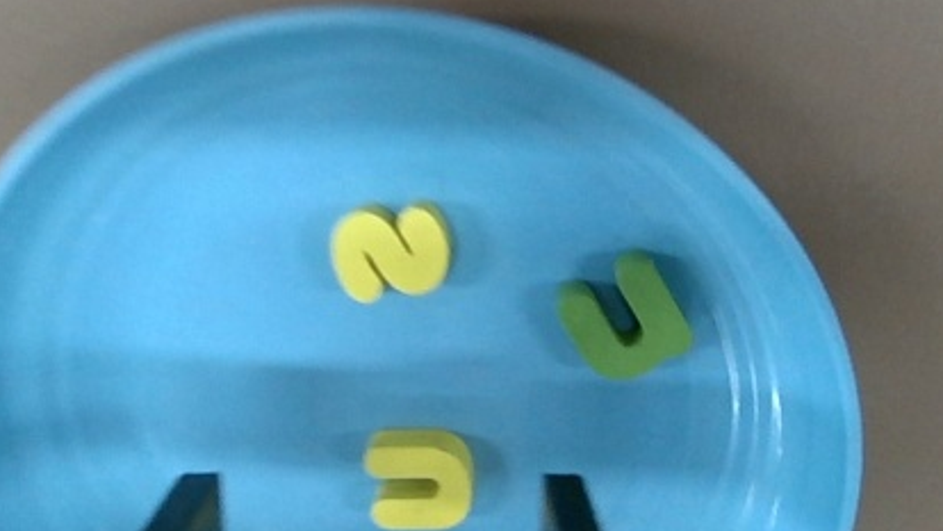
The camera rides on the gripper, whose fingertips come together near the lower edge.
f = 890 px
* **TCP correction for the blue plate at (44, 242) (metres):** 0.074 to the left / 0.046 up
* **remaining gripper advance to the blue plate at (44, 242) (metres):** 0.030
